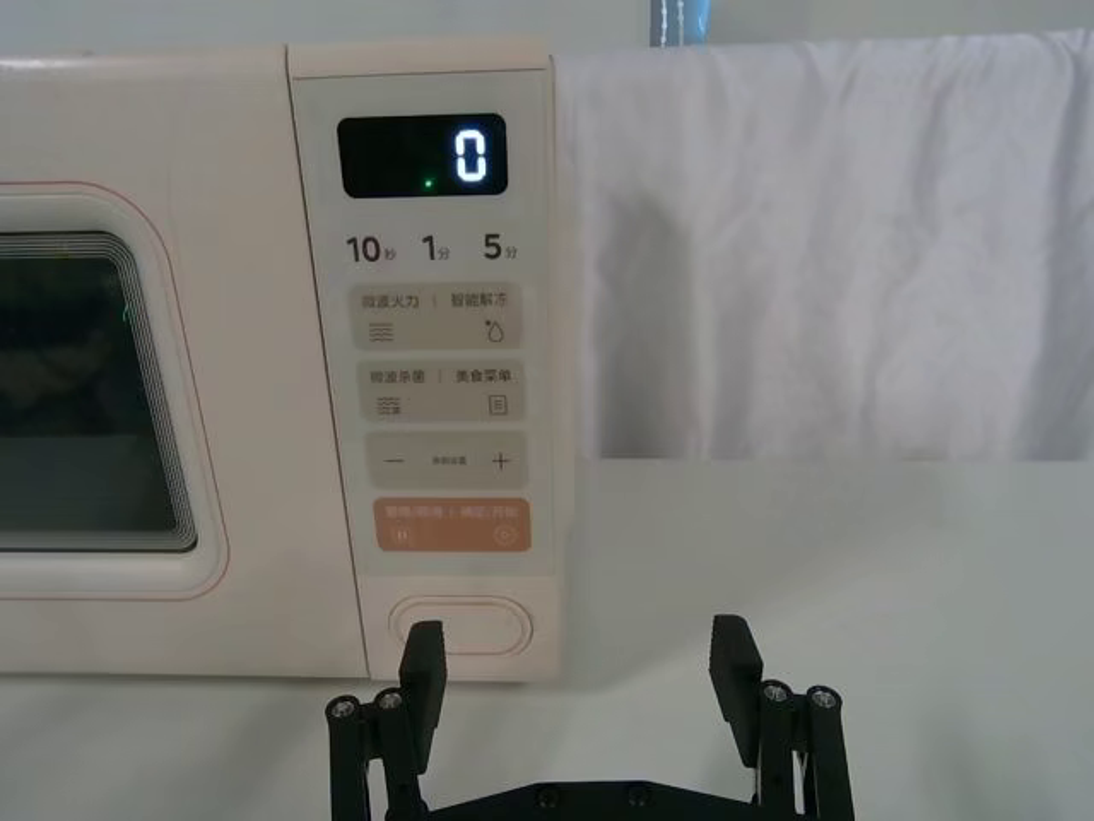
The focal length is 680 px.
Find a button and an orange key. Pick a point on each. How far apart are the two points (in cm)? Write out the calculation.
Button: pixel (457, 623), depth ≈ 27.1 cm
Orange key: pixel (450, 522), depth ≈ 25.4 cm
Difference in the image plane ≈ 4.3 cm
Depth difference = 27.1 − 25.4 = 1.7 cm
Straight-line distance = √(difference in the image plane² + depth difference²) = √(4.3² + 1.7²) = 4.6 cm
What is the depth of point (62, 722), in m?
0.278
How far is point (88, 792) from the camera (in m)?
0.248
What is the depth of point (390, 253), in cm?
22.0
